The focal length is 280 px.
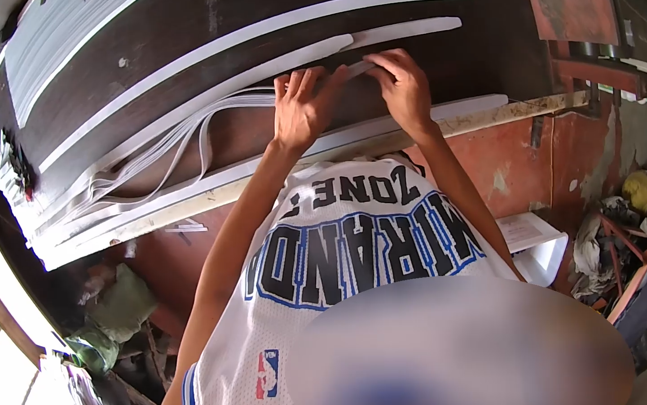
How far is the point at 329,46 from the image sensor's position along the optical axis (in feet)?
1.247

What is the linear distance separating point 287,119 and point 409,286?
28.5 centimetres

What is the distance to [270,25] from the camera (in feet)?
1.207

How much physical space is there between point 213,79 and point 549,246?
1940 mm

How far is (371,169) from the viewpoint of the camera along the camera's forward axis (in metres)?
0.374

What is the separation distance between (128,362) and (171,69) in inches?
96.82

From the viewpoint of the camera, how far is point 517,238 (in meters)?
1.233

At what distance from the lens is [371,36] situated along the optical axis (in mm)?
379

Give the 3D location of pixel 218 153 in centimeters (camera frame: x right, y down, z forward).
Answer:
(-18.9, -8.8, 46.8)

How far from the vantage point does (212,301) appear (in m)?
0.317

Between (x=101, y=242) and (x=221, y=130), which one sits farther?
(x=101, y=242)

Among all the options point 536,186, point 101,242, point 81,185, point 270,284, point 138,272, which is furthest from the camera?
point 138,272

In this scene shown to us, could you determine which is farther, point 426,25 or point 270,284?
point 426,25

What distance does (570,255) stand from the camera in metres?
1.698

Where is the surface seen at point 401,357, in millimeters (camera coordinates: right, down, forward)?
(56, 112, 171)

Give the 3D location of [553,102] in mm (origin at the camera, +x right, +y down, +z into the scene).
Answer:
(505, -221, 420)

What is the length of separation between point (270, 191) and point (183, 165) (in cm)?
20.8

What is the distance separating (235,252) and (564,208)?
2.274 metres

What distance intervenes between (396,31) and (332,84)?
0.148 meters

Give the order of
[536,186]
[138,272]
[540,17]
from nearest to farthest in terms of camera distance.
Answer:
[540,17] → [536,186] → [138,272]

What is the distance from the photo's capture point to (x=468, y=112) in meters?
0.438

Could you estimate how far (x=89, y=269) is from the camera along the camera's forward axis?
1.424 m
